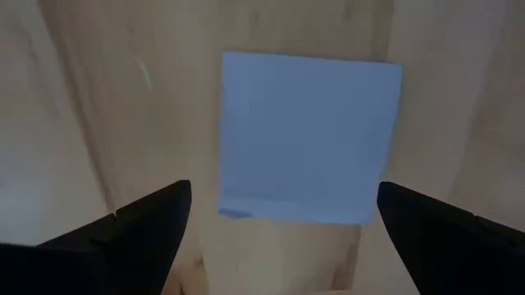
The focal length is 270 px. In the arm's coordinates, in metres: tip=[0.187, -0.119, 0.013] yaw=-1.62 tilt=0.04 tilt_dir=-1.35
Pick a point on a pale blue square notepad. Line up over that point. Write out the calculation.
Pale blue square notepad: at (308, 134)
Going straight down, the gripper lands at: (282, 170)
Offset right in the image ≈ 0.012 m
Offset up in the image ≈ 0.019 m
Image right, in the arm's axes = (cos(yaw), sin(yaw)) = (cos(-1.62), sin(-1.62)) = (-0.049, -0.999)
Image up, in the arm's axes = (-sin(yaw), cos(yaw)) = (0.999, -0.049)
Move = offset right * image right + offset up * image up = 0.012 * (-0.049, -0.999) + 0.019 * (0.999, -0.049) = (0.018, -0.013) m
Target = tip + move = (0.187, -0.119) + (0.018, -0.013) = (0.205, -0.132) m
Distance to move = sqrt(0.018^2 + (-0.013)^2) = 0.022 m
Lined up before the move (within 0.02 m)? 0.022 >= 0.02, so no
